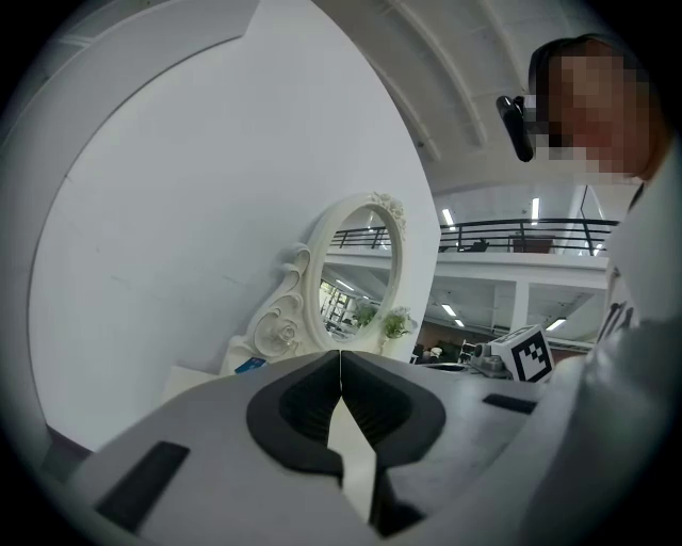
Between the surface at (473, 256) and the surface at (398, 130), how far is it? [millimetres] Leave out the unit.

2829

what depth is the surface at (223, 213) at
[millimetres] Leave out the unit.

365

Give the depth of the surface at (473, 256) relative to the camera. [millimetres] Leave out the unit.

2558

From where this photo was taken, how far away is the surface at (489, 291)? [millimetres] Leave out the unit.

2681

